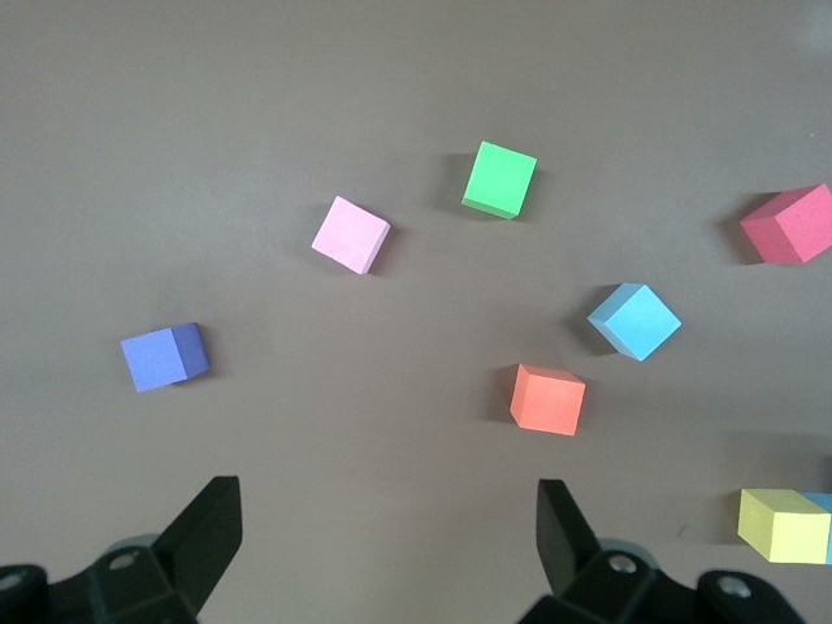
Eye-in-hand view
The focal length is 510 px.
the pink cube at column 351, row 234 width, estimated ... 6.3 centimeters.
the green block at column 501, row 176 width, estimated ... 6.0 centimeters.
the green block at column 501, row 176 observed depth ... 52.6 centimeters.
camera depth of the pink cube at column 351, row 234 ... 53.6 centimeters.
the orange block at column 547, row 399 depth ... 54.9 centimeters.
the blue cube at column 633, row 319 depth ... 53.8 centimeters.
